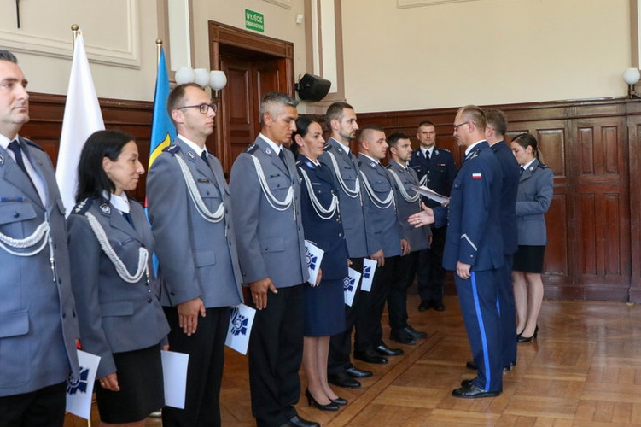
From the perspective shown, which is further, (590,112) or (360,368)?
(590,112)

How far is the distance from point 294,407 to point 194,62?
107 inches

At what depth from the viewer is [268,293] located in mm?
3230

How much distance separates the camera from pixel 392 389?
407 centimetres

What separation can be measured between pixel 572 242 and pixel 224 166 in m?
3.31

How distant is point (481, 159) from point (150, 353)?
2.20 m

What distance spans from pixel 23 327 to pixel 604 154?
5848 millimetres

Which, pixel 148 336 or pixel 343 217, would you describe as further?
pixel 343 217

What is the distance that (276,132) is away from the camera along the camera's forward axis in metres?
3.31

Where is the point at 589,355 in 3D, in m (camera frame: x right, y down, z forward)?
(1.73, 0.91, 4.69)

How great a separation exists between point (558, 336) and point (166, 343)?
3.58 m

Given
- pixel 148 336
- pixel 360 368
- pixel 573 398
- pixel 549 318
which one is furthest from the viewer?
pixel 549 318

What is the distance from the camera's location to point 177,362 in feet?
8.21

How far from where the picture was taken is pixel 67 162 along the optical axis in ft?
11.5

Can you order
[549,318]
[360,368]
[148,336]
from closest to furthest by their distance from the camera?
1. [148,336]
2. [360,368]
3. [549,318]

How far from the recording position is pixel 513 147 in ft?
17.1

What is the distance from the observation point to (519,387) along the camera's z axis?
4057 millimetres

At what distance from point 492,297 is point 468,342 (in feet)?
4.18

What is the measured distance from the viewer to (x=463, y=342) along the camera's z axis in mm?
5140

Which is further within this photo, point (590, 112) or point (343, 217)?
point (590, 112)

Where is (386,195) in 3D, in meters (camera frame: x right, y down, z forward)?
(0.42, -0.11, 4.67)

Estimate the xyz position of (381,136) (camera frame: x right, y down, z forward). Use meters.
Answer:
(0.39, -0.50, 4.68)

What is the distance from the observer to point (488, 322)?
3.87 m
